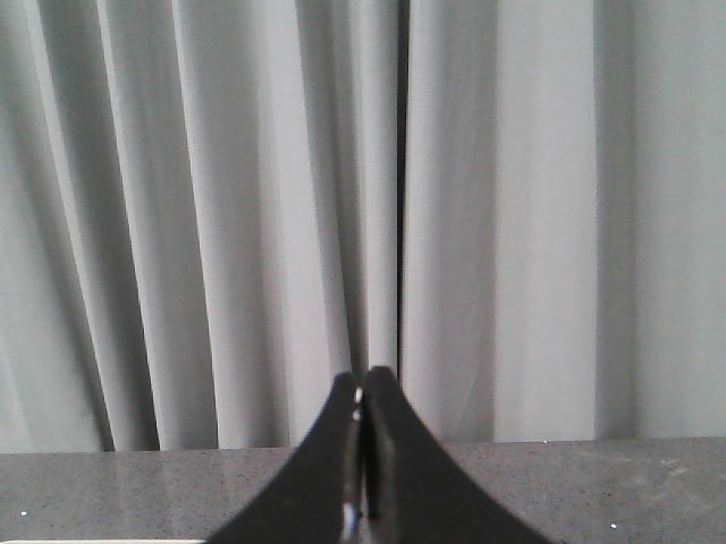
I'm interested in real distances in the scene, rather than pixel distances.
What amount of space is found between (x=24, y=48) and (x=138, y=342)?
404 millimetres

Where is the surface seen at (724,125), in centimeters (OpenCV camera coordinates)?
(39.5, -14.5, 61.0)

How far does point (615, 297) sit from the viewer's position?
2.188 feet

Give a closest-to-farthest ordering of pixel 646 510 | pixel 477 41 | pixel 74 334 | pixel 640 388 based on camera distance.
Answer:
pixel 646 510 < pixel 477 41 < pixel 640 388 < pixel 74 334

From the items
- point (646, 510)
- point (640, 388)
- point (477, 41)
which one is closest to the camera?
point (646, 510)

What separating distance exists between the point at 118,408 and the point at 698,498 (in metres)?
0.687

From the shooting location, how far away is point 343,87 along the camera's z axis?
67.1 centimetres

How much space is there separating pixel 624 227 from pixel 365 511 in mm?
650

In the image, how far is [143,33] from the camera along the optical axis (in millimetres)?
681

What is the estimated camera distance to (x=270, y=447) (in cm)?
76.2

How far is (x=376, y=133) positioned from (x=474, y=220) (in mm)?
163

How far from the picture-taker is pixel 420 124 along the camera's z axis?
2.133 feet

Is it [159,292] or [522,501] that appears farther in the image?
[159,292]

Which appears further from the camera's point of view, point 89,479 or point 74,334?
point 74,334

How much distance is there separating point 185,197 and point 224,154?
8.2cm

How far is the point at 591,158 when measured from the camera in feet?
2.067

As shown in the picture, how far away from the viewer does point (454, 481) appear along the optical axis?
7.3 cm

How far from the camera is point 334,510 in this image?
0.066 metres

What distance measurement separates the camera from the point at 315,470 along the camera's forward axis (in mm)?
76

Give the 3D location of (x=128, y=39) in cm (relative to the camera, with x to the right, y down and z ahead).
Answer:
(-27.8, -26.5, 67.9)

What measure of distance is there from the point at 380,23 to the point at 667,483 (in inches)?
22.73

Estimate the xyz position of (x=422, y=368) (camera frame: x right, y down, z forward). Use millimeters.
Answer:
(78, 135, 688)

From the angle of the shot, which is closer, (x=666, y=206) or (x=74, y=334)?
(x=666, y=206)
